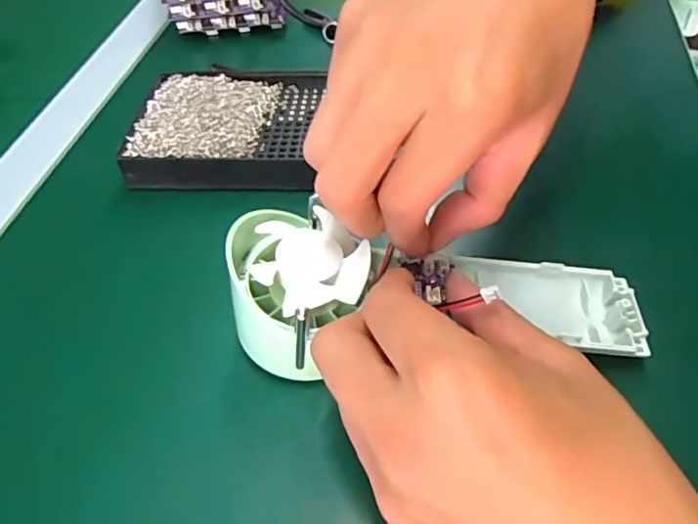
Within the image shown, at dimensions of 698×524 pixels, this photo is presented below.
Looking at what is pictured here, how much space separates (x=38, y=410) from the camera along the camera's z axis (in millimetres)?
524

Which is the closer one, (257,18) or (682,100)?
(682,100)

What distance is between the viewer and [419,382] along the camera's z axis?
0.150 metres

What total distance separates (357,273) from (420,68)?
0.082m

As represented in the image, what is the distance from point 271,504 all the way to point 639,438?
417 mm

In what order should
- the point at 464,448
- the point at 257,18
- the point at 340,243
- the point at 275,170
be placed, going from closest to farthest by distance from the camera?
the point at 464,448 < the point at 340,243 < the point at 275,170 < the point at 257,18

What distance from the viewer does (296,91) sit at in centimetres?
35.9

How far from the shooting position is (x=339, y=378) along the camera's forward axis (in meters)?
0.176

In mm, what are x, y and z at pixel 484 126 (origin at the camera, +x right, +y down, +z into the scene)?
(43, -43, 175)

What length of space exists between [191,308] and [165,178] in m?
0.277

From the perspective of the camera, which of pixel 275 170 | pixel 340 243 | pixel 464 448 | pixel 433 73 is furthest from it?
pixel 275 170

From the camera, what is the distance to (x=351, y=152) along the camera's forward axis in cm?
19.1

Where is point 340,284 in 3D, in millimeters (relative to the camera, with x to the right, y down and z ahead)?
(-3, 9, 222)

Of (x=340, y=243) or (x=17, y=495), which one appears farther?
(x=17, y=495)

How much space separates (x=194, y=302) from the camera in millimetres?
572

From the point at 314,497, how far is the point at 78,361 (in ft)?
0.866

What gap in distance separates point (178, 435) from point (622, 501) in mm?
475

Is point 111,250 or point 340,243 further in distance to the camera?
point 111,250

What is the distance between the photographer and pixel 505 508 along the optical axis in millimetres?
146

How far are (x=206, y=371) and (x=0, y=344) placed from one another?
0.630 feet

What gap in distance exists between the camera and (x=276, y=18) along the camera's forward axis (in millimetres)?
434

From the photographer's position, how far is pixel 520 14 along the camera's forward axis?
180 mm

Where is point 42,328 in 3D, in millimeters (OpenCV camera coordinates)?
(-297, 65, 535)
